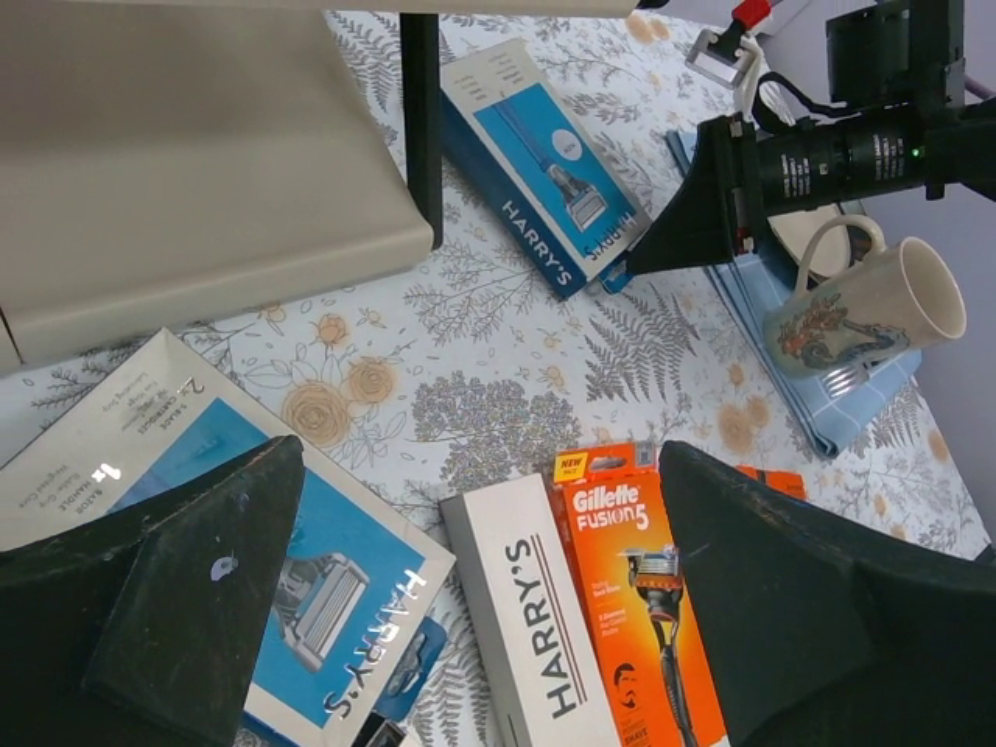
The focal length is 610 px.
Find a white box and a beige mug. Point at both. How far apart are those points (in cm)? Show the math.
White box: at (534, 641), depth ≈ 33.4 cm
Beige mug: at (890, 304), depth ≈ 49.0 cm
Difference in the image plane ≈ 36.5 cm
Depth difference = 49.0 − 33.4 = 15.6 cm
Total distance = √(difference in the image plane² + depth difference²) = √(36.5² + 15.6²) = 39.7 cm
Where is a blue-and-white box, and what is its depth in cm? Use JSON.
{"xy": [520, 147], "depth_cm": 45.4}
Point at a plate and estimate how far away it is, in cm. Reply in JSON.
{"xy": [794, 229], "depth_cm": 66.7}
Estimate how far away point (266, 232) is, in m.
0.336
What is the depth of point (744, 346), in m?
0.577
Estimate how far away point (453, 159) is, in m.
0.460
